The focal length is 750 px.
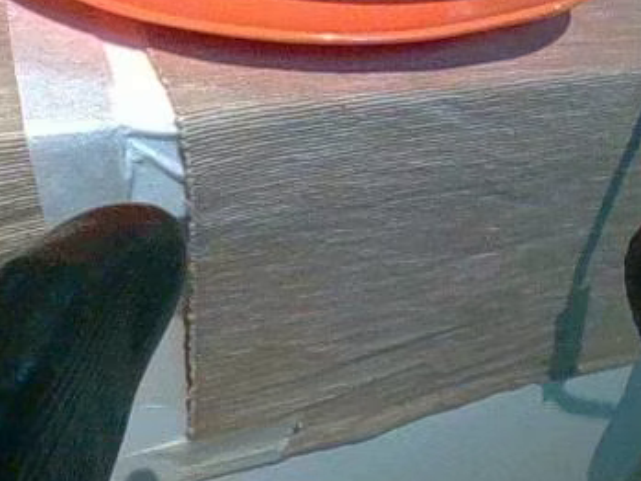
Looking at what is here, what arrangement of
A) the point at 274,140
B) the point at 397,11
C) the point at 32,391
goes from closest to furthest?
the point at 32,391 < the point at 274,140 < the point at 397,11

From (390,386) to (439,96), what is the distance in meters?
0.161

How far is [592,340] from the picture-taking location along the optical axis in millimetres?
377

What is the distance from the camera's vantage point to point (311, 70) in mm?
214

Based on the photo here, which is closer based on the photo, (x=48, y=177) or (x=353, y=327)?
(x=48, y=177)

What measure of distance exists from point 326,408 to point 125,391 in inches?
9.99

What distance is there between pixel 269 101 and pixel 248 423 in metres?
0.163

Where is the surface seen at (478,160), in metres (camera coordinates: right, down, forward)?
(0.052, -0.026, 0.242)

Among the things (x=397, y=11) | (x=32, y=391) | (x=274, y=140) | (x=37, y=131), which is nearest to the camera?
(x=32, y=391)

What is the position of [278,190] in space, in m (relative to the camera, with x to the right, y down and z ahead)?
(-0.012, -0.015, 0.218)

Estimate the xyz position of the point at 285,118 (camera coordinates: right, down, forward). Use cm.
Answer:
(-1.0, -3.3, 20.2)

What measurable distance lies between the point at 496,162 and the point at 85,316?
194mm

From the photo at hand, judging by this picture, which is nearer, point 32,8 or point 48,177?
point 48,177

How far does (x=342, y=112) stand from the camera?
0.682 ft

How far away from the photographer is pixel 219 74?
209 mm

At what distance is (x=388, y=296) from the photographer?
281 millimetres

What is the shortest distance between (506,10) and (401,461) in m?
0.263

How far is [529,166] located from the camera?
255 millimetres

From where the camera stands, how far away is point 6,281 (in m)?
0.076

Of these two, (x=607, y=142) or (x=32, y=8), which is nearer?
(x=32, y=8)

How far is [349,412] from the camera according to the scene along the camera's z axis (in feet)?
1.122

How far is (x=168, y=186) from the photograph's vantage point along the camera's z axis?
0.662 ft

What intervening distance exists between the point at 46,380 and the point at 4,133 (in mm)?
130
